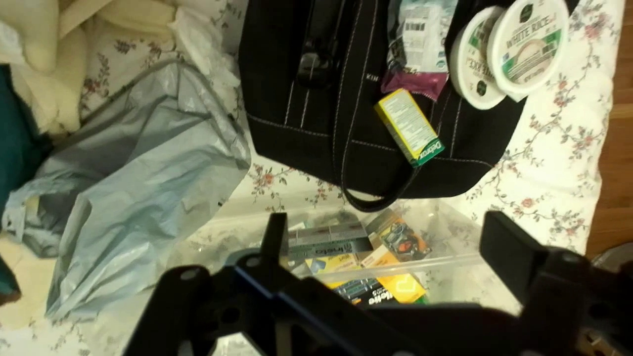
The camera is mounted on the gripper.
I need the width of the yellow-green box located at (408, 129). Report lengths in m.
Maybe 0.053 m.
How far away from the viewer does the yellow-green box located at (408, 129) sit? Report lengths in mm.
It's about 492 mm away.
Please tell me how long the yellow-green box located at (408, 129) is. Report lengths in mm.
Roughly 105 mm.
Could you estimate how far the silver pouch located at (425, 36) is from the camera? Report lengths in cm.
Maybe 45.4 cm.
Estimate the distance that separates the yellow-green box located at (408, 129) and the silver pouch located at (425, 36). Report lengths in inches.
I get 4.6 in.
